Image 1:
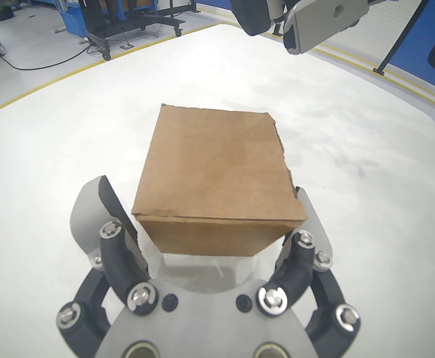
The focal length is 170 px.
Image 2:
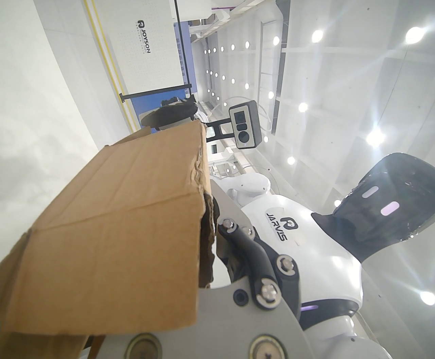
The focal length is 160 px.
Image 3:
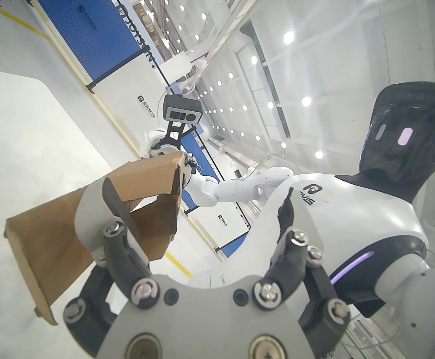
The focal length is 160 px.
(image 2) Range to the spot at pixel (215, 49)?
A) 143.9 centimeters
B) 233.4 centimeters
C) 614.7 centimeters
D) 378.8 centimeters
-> C
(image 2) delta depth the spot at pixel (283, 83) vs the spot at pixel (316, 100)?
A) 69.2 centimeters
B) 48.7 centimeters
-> A
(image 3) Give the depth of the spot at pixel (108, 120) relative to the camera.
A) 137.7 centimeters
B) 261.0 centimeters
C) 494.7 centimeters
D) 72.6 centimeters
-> B
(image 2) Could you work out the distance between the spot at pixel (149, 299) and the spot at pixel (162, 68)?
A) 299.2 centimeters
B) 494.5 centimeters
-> A
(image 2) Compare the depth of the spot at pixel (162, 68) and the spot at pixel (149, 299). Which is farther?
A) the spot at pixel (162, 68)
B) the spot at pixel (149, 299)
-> A
